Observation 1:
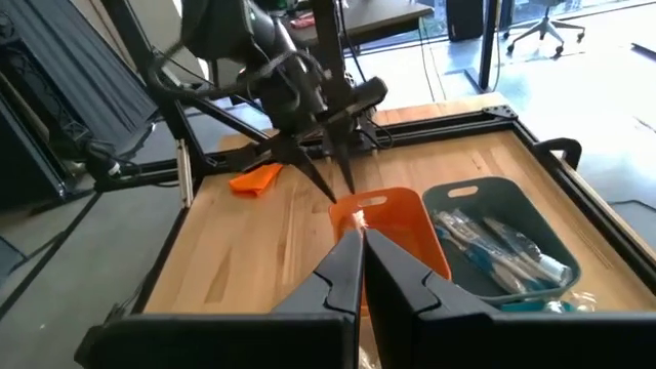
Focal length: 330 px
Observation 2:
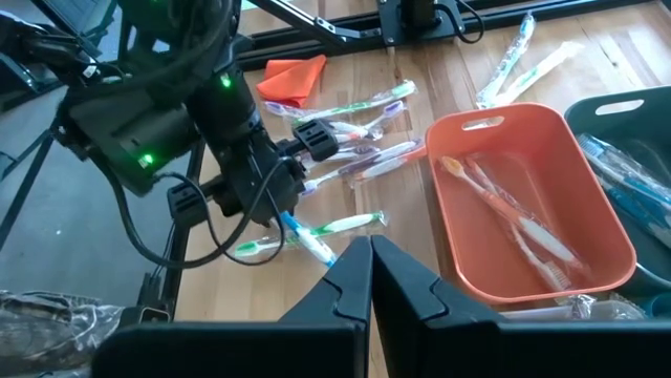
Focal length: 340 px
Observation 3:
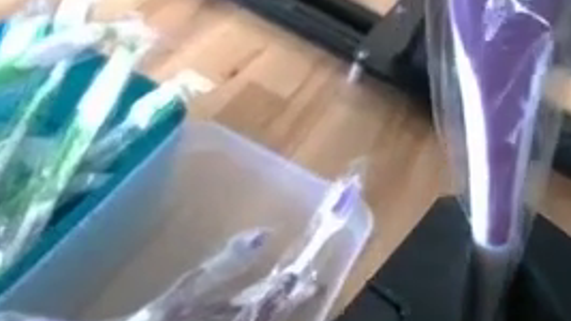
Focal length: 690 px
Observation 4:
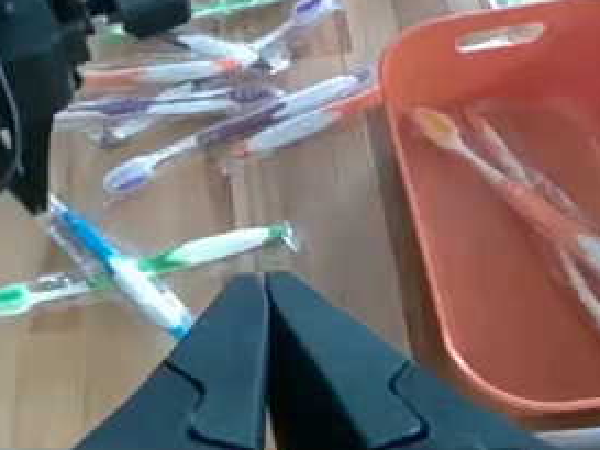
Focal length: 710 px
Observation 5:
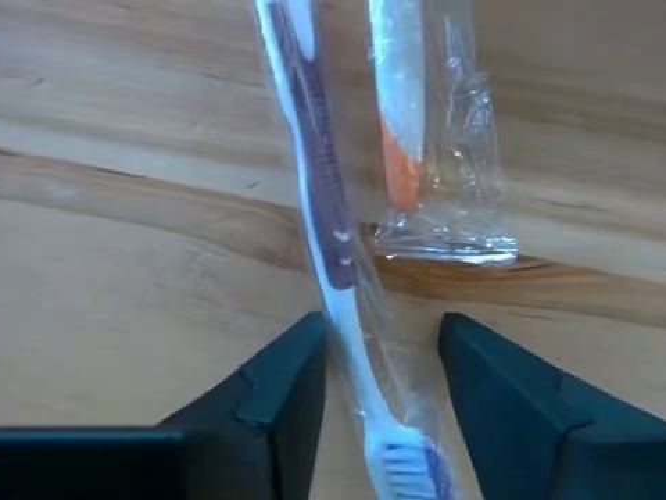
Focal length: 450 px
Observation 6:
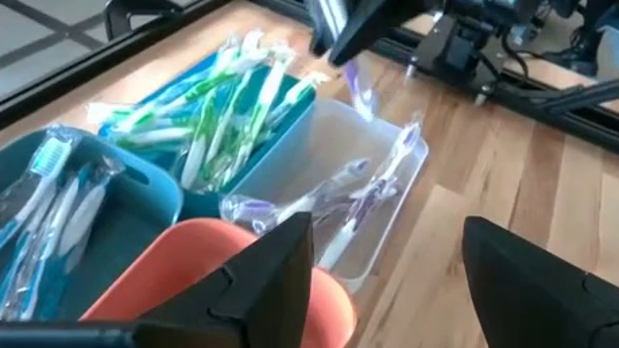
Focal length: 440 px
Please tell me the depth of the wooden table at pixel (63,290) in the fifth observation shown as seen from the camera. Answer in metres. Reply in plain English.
The z-distance from the camera to the wooden table at pixel (63,290) in the fifth observation shown is 0.11 m.
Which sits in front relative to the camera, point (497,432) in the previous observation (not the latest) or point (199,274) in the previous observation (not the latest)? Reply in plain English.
Checking point (497,432) in the previous observation (not the latest) against point (199,274) in the previous observation (not the latest), the one with less depth is point (497,432) in the previous observation (not the latest).
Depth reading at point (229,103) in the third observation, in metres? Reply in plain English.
Along the camera's viewing axis, point (229,103) in the third observation is 0.55 m out.
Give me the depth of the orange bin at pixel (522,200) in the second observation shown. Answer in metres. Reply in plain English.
The z-distance from the camera to the orange bin at pixel (522,200) in the second observation shown is 0.39 m.
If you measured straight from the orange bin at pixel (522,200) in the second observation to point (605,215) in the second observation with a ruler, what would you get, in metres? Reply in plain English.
A straight line from the orange bin at pixel (522,200) in the second observation to point (605,215) in the second observation would be 0.09 m long.
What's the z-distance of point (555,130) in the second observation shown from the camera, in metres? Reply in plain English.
The camera is separated from point (555,130) in the second observation shown by 0.36 m.
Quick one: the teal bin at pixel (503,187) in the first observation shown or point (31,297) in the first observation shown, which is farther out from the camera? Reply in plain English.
Comparing how far point (31,297) in the first observation shown and the teal bin at pixel (503,187) in the first observation shown are from the camera, the farther is point (31,297) in the first observation shown.
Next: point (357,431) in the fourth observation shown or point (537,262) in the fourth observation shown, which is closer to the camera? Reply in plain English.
Of the two, point (357,431) in the fourth observation shown and point (537,262) in the fourth observation shown, the one nearest the camera is point (357,431) in the fourth observation shown.
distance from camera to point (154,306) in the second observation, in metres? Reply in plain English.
The distance between the lens and point (154,306) in the second observation is 0.38 m.
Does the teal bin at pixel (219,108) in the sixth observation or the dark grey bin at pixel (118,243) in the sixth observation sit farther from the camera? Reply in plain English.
Measured from the camera, the farther of the teal bin at pixel (219,108) in the sixth observation and the dark grey bin at pixel (118,243) in the sixth observation is the teal bin.
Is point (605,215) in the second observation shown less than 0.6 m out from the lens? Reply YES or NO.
YES
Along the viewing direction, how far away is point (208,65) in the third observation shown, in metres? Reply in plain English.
Relative to the camera, point (208,65) in the third observation shown sits at a depth of 0.58 m.
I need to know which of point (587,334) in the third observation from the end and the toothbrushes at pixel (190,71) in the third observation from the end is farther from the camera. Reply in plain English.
Of the two, point (587,334) in the third observation from the end and the toothbrushes at pixel (190,71) in the third observation from the end, the farther is the toothbrushes at pixel (190,71) in the third observation from the end.
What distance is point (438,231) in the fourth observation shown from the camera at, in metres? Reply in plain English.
The estimated depth of point (438,231) in the fourth observation shown from the camera is 0.41 m.
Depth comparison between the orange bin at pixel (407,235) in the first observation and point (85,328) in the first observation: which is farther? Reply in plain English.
From the camera's viewpoint, the farther of the orange bin at pixel (407,235) in the first observation and point (85,328) in the first observation is point (85,328) in the first observation.
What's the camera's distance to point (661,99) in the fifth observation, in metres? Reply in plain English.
The estimated depth of point (661,99) in the fifth observation from the camera is 0.09 m.
